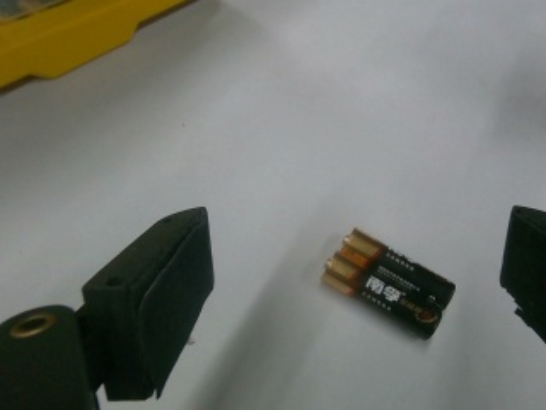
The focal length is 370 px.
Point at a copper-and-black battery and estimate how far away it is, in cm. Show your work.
Location: (372, 274)
Endpoints: (335, 253), (442, 313)
Apparent size = sqrt((442 - 335)**2 + (313 - 253)**2) = 123 px
True size ~ 4.9 cm
Depth = focal length * true size / apparent size = 370 * 4.9 / 123 = 14.7 cm
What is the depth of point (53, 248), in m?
0.144
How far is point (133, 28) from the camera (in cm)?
21.1
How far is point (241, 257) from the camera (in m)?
0.156
